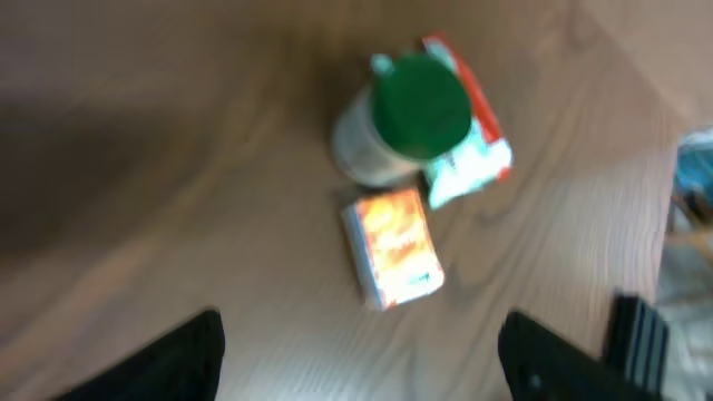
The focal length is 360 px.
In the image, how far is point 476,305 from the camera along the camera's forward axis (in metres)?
0.304

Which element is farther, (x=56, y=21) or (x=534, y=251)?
(x=534, y=251)

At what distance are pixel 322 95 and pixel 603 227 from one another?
1.148 feet

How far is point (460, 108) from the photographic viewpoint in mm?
230

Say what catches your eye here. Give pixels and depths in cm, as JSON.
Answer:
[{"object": "white packet", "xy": [474, 150], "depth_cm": 30.8}]

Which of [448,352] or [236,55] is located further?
[448,352]

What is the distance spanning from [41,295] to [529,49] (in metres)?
0.493

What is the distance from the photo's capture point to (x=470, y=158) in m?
0.305

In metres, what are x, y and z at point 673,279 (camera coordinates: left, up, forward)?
(-1.507, -0.375, 1.716)

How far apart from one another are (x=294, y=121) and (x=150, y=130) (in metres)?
0.095

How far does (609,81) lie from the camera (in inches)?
19.43

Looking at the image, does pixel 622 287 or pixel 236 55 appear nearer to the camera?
pixel 236 55

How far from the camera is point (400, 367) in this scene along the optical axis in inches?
10.32

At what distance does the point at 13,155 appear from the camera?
0.192 meters

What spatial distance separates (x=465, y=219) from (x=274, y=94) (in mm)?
191

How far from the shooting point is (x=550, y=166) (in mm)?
392

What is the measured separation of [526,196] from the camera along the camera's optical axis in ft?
1.191

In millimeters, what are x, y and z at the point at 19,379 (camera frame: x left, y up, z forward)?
(164, -86, 174)
